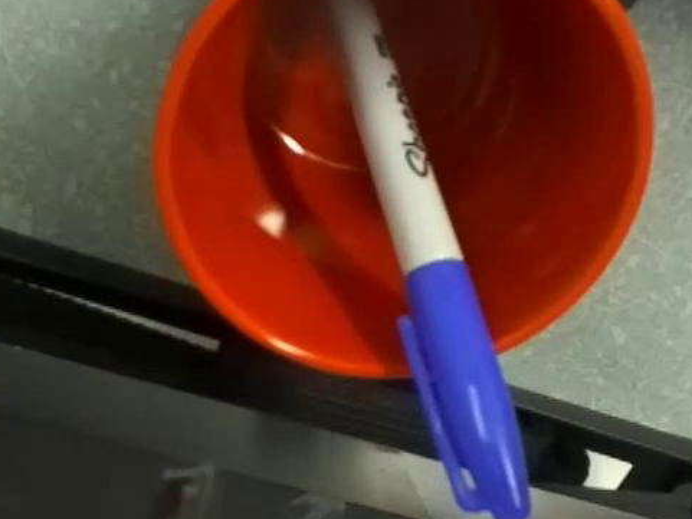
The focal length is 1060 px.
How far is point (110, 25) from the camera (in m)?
0.257
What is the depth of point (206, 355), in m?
0.287
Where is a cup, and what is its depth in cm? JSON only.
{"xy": [550, 196], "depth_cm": 21.3}
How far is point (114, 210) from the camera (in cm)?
28.4
